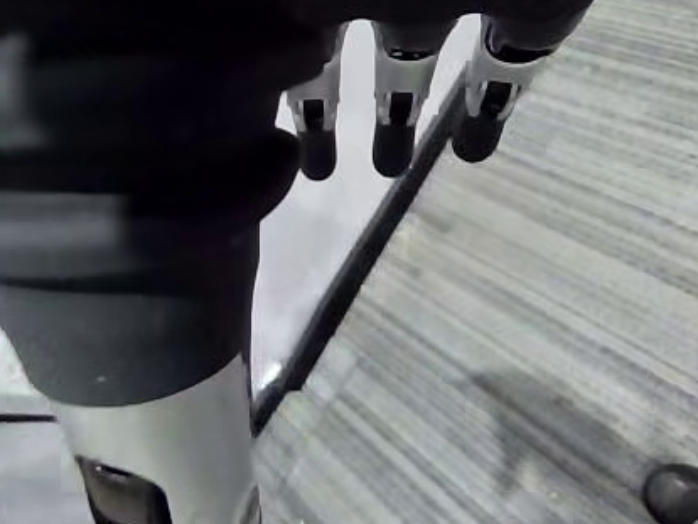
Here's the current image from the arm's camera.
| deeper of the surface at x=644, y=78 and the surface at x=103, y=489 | the surface at x=644, y=78 |
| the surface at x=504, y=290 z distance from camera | 632 mm |
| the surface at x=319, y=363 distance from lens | 727 mm |
